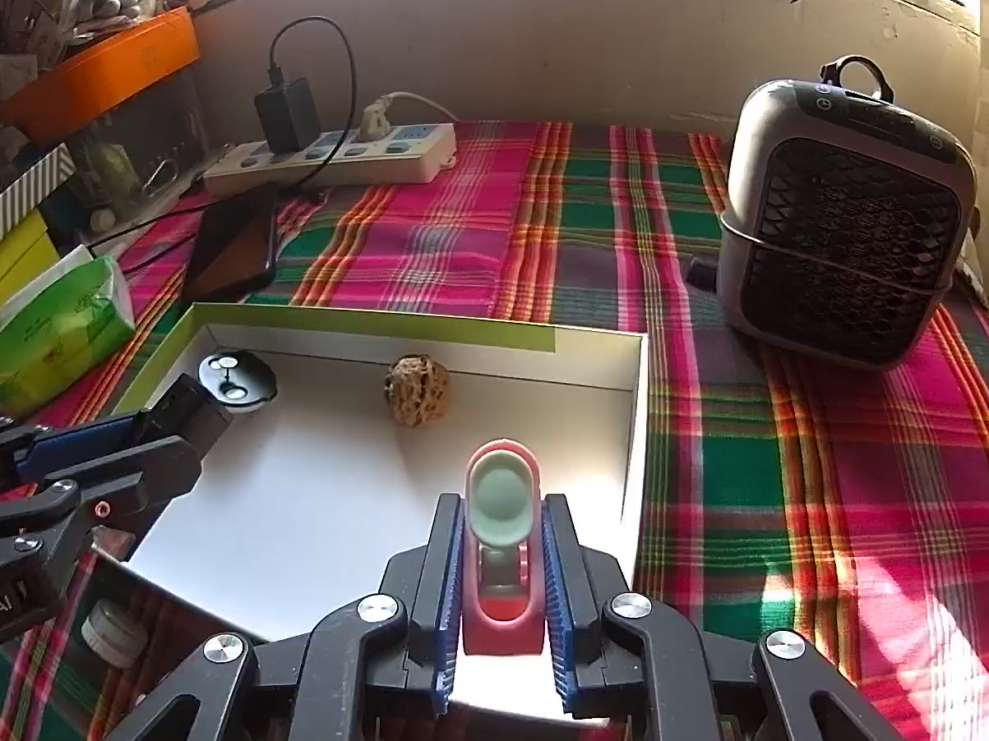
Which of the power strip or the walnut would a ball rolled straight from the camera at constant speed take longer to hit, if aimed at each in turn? The power strip.
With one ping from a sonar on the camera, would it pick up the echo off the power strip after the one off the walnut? Yes.
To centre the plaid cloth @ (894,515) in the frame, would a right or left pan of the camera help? Right.
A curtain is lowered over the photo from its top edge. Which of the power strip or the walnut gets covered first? The power strip.
